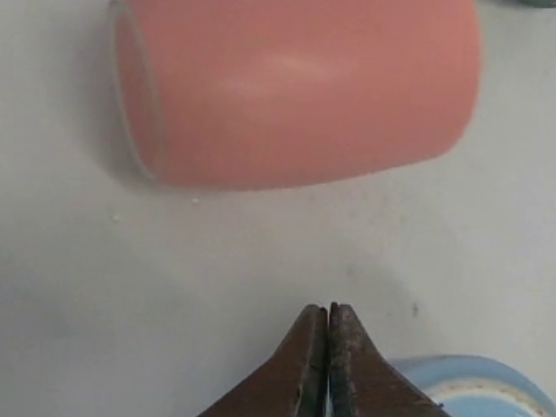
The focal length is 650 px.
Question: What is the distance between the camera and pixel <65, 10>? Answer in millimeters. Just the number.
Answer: 234

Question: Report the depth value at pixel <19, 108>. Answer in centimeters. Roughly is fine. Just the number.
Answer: 22

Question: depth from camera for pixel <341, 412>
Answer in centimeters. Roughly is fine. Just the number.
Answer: 8

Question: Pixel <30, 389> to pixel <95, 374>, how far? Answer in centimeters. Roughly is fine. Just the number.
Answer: 2

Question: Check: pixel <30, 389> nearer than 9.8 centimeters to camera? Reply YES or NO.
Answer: NO

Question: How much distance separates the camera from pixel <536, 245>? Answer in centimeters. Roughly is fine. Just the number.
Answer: 31

